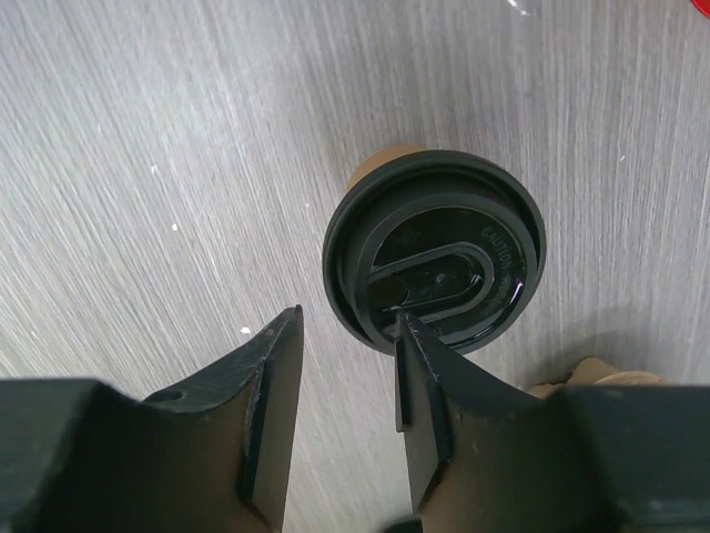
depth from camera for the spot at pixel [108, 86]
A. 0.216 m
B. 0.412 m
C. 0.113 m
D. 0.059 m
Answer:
A
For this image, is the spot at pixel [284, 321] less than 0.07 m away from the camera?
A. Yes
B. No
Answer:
B
